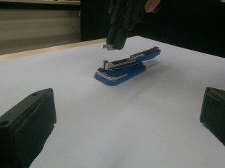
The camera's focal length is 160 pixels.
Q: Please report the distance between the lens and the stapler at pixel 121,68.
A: About 331 millimeters.
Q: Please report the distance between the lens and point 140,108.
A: About 251 millimeters.
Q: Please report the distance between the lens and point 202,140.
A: About 206 millimeters.
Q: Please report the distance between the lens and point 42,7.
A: About 1481 millimeters.
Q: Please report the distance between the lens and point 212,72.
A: About 427 millimeters.
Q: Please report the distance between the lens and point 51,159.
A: About 162 millimeters.
